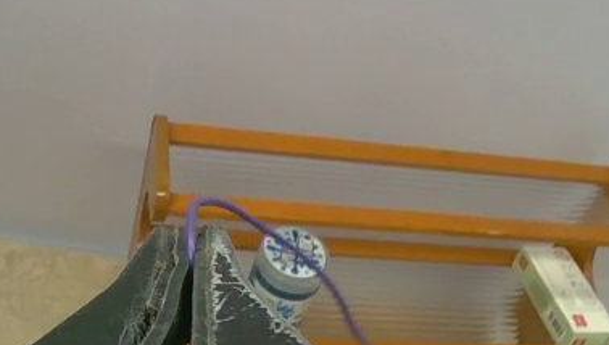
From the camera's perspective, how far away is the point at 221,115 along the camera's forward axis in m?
0.72

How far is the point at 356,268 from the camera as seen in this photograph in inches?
29.40

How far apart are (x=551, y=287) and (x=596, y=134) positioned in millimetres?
169

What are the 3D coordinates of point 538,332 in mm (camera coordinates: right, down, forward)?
(239, 164, 756)

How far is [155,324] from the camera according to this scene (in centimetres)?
9.0

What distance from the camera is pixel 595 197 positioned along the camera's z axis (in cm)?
74.4

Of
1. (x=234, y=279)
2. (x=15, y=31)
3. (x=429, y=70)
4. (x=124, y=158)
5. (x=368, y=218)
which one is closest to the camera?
(x=234, y=279)

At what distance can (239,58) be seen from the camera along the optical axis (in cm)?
67.0

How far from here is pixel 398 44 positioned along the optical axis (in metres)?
0.67

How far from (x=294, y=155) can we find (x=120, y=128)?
207 millimetres

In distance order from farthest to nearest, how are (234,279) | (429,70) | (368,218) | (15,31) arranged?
1. (429,70)
2. (15,31)
3. (368,218)
4. (234,279)

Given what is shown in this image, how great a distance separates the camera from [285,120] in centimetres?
72.7

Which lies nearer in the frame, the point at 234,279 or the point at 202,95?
the point at 234,279

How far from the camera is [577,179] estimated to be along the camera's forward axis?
72.3 centimetres

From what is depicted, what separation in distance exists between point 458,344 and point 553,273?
14.6 cm

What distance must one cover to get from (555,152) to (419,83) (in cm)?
18.6

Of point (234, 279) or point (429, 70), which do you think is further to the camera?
point (429, 70)

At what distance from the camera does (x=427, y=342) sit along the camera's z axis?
27.09 inches

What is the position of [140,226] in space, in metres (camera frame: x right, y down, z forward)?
(-0.157, 0.051, 0.654)

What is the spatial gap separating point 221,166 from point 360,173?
0.14 m

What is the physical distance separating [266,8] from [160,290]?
1.832 feet

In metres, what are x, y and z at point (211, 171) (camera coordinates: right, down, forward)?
(-0.092, -0.001, 0.678)
